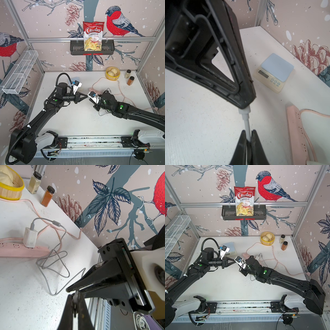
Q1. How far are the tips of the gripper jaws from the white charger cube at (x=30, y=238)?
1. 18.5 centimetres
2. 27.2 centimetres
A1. 2

